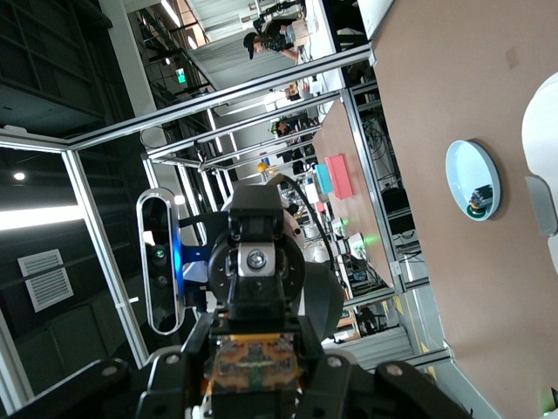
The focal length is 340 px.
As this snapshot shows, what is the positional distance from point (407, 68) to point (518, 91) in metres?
0.44

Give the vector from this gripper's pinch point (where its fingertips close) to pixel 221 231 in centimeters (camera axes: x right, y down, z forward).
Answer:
(-3.7, -4.3, 10.7)

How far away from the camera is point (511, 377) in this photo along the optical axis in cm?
81.8

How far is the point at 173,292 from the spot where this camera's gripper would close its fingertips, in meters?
0.15

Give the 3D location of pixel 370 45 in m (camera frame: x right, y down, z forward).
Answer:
(0.315, -0.580, 1.179)

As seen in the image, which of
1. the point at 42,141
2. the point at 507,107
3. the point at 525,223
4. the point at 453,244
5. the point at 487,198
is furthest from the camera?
the point at 42,141

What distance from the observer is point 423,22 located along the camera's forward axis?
0.78 m

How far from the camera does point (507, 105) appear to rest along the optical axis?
573 mm

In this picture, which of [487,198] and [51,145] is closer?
[487,198]

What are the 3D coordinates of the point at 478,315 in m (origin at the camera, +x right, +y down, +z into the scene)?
(0.534, 0.284, 0.907)

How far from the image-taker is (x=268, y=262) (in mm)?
157

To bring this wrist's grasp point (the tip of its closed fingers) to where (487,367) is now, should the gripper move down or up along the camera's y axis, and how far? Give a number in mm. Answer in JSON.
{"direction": "down", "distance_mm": 378}

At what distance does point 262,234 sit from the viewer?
166 mm

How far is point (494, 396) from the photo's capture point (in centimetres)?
94.4

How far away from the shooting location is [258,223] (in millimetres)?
172

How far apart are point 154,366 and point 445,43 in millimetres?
821

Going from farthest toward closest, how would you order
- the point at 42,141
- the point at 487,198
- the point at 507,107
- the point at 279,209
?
1. the point at 42,141
2. the point at 487,198
3. the point at 507,107
4. the point at 279,209

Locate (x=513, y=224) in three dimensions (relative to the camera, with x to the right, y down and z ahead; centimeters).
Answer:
(45.2, 2.7, 64.9)

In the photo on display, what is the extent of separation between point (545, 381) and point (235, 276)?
0.83 metres

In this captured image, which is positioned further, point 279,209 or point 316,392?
point 279,209

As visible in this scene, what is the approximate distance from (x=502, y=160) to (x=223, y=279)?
24.62 inches

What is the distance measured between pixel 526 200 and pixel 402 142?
582mm

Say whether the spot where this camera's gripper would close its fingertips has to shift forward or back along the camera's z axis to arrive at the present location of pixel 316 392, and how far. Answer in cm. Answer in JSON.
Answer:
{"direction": "back", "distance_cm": 6.9}

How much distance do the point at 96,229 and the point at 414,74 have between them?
1.20 meters

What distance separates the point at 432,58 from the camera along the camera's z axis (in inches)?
30.82

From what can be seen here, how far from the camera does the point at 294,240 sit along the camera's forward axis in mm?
231
